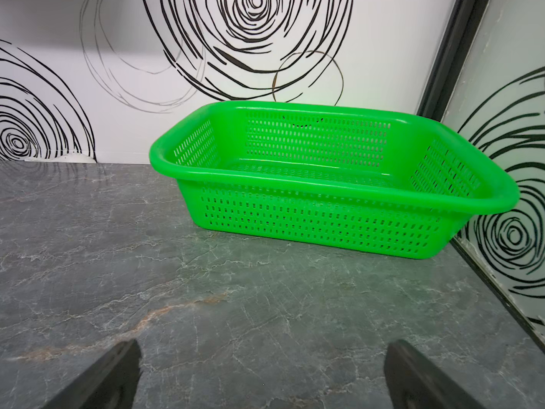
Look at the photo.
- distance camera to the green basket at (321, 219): 27.1 cm
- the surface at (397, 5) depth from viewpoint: 40.2 cm
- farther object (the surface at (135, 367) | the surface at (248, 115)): the surface at (248, 115)
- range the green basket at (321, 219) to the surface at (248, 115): 25.3 cm
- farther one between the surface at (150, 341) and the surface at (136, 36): the surface at (136, 36)
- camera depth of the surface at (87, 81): 43.7 cm
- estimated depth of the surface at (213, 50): 42.3 cm
